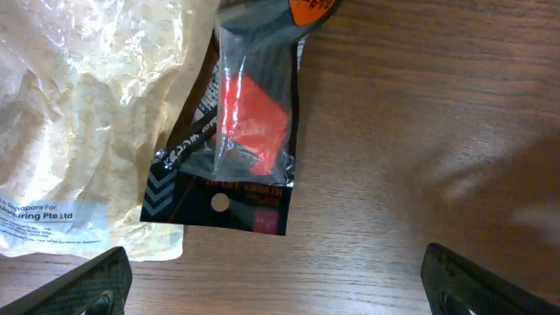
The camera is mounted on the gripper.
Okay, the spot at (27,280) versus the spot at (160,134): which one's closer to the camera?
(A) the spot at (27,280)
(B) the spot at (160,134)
(B)
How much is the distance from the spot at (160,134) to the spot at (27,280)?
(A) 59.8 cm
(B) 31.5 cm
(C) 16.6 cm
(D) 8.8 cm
(C)
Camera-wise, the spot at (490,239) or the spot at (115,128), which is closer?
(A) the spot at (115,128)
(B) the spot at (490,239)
(A)
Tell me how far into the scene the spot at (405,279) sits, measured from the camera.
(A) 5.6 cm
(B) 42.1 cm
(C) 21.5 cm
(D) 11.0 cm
(C)
